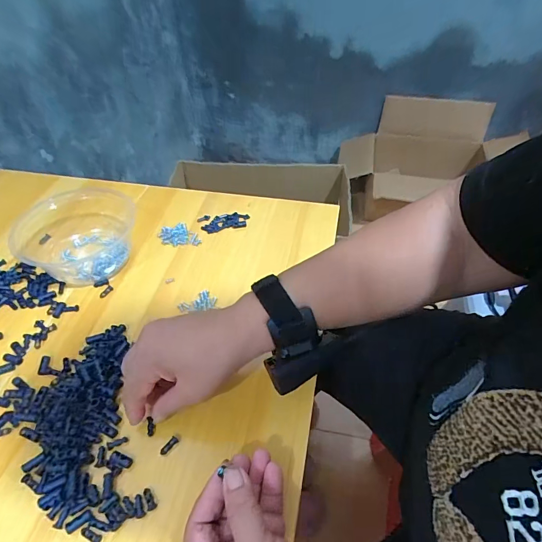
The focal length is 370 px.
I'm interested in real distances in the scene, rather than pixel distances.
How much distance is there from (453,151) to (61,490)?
4.996 ft

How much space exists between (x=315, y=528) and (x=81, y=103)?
1.02m

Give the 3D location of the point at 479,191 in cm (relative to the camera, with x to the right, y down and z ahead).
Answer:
(14.9, -5.7, 26.2)

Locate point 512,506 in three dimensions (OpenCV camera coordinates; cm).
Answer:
(13.4, 13.1, 20.2)

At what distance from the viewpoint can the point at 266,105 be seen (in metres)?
1.35

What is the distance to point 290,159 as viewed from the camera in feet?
4.89

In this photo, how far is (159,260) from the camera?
1.558 ft

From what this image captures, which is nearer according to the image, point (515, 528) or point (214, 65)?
point (515, 528)

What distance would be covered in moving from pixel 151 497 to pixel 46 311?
0.24m

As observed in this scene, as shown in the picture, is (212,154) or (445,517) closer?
(445,517)

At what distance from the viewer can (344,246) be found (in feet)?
0.94

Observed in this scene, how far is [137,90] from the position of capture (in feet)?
3.50

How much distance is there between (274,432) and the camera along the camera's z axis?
322mm

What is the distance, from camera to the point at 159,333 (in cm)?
28.5

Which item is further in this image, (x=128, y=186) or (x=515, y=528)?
(x=128, y=186)

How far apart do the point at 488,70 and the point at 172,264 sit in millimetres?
1192

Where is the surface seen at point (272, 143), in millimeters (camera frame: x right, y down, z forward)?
(7, -499, 1454)

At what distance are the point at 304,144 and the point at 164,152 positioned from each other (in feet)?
1.81

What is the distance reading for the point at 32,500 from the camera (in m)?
0.29

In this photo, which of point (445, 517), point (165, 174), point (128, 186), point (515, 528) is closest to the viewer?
point (515, 528)

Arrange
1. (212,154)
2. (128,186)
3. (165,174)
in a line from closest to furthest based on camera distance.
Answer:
(128,186) < (165,174) < (212,154)

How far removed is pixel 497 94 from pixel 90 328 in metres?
1.34

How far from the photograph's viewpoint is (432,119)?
1262 mm
